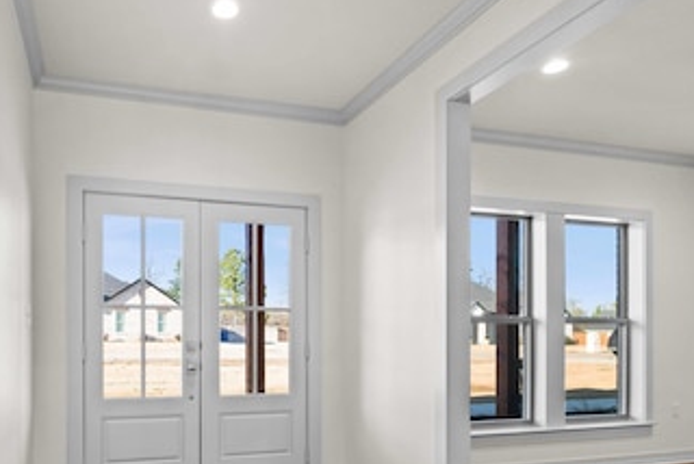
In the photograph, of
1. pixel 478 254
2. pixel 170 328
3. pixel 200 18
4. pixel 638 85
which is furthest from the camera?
pixel 478 254

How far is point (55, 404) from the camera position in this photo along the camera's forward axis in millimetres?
3005

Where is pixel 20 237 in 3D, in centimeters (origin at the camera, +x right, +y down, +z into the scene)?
(-168, 2, 251)

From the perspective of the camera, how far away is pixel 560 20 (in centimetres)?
255

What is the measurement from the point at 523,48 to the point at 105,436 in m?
3.15

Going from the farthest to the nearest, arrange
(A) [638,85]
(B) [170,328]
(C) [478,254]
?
(C) [478,254] > (A) [638,85] > (B) [170,328]

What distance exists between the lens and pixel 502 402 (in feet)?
16.0

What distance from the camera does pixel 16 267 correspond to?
7.65 ft

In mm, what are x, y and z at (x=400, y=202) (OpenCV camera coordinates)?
(276, -149, 3463)

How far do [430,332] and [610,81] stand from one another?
2120 millimetres

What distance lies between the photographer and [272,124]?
13.0 ft

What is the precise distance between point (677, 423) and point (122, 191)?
5.21 metres

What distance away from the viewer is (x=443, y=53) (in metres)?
3.25

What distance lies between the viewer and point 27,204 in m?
2.74

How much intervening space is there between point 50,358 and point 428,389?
2314 millimetres

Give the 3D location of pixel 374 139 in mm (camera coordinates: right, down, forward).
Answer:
(127, -577, 3811)

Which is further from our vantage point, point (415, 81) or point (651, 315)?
point (651, 315)

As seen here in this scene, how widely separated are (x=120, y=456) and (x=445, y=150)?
272cm

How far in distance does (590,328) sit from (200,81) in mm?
4004

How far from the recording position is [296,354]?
3.83 m

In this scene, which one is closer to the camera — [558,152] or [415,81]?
[415,81]

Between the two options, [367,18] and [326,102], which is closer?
[367,18]

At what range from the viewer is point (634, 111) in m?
4.63
